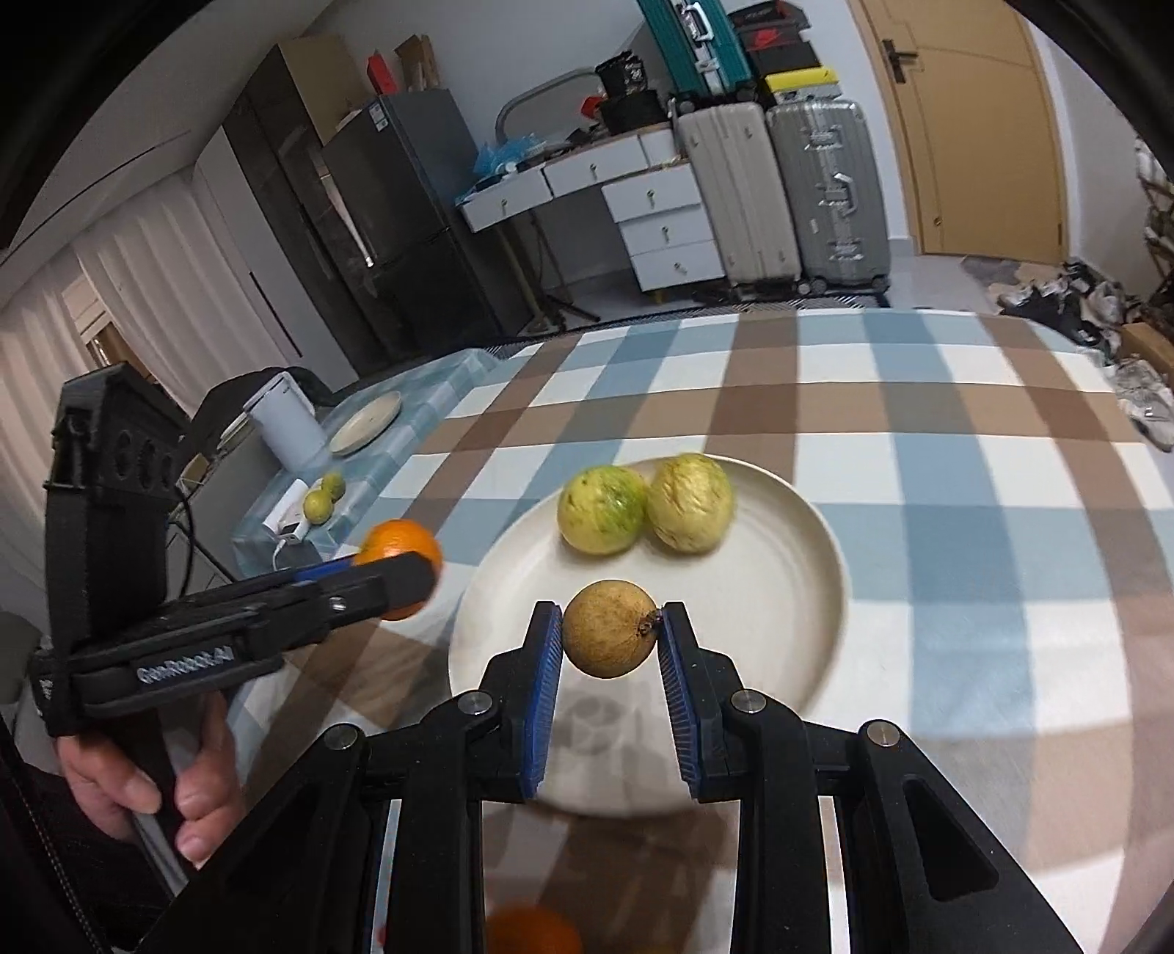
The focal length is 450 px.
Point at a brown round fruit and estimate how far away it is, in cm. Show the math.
Position in the image: (609, 621)
Edges: (609, 580), (609, 677)
Span in the image = 677 − 580 = 97 px
Real span ≈ 2.8 cm
Distance = focal length × real span / span in the image = 450 × 2.8 / 97 = 13.0 cm
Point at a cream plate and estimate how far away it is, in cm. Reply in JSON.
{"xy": [764, 601], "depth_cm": 20.4}
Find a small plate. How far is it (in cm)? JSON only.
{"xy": [368, 422], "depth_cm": 84.8}
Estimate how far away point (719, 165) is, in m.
1.188
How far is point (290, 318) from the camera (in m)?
2.371
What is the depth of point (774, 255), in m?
1.385
